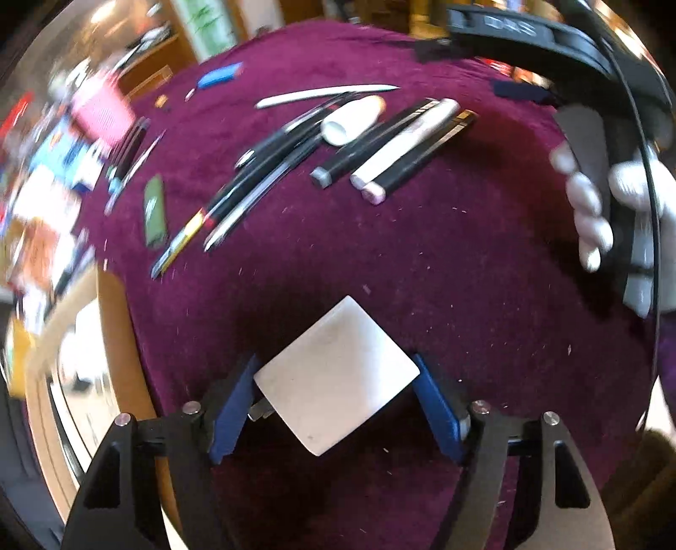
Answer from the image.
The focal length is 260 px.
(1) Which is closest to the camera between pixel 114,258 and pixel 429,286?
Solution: Pixel 429,286.
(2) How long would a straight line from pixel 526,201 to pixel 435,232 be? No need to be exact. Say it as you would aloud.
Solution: Nine centimetres.
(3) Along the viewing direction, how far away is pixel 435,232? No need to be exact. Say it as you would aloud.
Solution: Fifteen centimetres.
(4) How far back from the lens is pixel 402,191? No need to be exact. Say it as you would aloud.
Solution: Sixteen centimetres.
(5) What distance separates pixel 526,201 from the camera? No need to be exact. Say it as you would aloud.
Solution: Fifteen centimetres.
